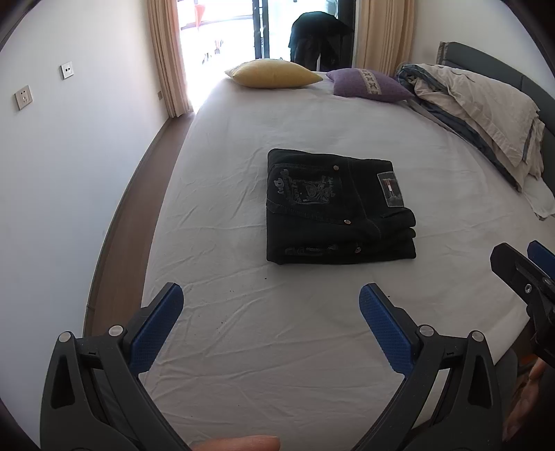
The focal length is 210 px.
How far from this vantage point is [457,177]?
0.393 metres

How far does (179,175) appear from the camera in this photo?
40.4 cm

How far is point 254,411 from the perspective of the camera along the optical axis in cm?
17.1

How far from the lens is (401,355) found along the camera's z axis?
6.4 cm

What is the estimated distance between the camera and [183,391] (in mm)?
179

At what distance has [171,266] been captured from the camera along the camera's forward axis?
0.284 meters

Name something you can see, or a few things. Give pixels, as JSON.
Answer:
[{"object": "pants", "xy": [333, 212]}]

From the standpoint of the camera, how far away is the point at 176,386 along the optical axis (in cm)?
18.2

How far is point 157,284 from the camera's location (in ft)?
0.880
